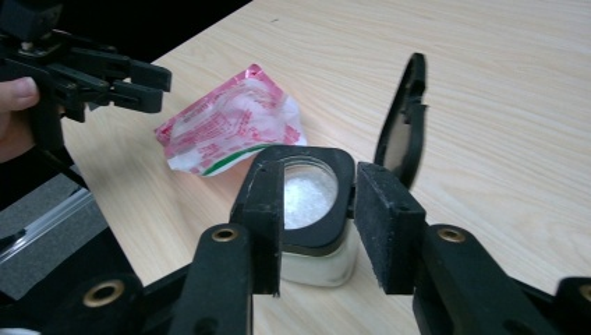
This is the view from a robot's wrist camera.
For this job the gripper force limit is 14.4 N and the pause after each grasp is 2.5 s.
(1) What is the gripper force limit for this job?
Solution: The gripper force limit is 14.4 N.
(2) Of pixel (211, 105) and the open jar @ (310, 210), which lies nearer to the camera?
Solution: the open jar @ (310, 210)
(3) How far is pixel (528, 133) from me, looking through this camera?
Solution: around 0.281 metres
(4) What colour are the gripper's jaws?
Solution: Black
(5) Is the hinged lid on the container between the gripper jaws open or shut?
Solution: Open
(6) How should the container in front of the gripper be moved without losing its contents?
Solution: Grip it gently by its sides and keep it upright so nothing spills out.
